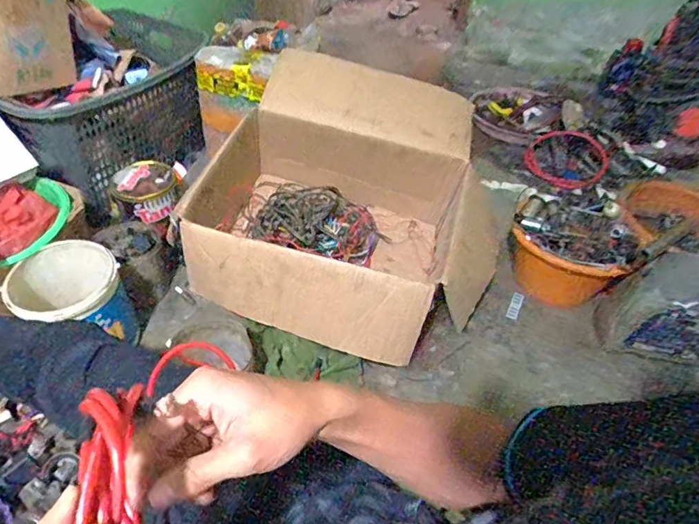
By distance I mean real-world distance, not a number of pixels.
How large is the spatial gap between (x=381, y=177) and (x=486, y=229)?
256 mm

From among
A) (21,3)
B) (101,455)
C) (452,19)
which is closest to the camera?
(101,455)

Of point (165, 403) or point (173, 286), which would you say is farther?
point (173, 286)

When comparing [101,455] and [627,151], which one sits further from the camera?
[627,151]

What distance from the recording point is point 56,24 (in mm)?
952

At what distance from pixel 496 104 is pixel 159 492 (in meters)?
1.58

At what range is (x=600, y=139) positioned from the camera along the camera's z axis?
1.43 metres

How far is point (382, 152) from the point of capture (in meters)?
1.06

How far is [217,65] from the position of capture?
1.11 m

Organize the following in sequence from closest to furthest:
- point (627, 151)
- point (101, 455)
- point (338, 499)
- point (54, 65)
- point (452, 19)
point (101, 455) → point (338, 499) → point (54, 65) → point (627, 151) → point (452, 19)

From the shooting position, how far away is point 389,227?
1147 mm

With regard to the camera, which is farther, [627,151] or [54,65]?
[627,151]

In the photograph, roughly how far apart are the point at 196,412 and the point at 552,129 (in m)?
1.41

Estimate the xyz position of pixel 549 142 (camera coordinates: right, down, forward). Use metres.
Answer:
(0.537, -0.324, 1.347)

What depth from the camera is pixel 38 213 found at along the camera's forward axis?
878 millimetres

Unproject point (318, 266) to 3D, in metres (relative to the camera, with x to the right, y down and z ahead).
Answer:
(-0.054, 0.008, 0.815)

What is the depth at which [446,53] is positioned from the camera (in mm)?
1883

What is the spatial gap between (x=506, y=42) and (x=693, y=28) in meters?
0.49

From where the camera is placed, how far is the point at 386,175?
3.569 feet

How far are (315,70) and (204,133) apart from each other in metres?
0.36

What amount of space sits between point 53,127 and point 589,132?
138.9cm

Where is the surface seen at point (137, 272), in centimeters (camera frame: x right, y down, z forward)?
(-43.2, 2.2, 93.8)

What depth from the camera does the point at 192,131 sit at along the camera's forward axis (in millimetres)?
1232
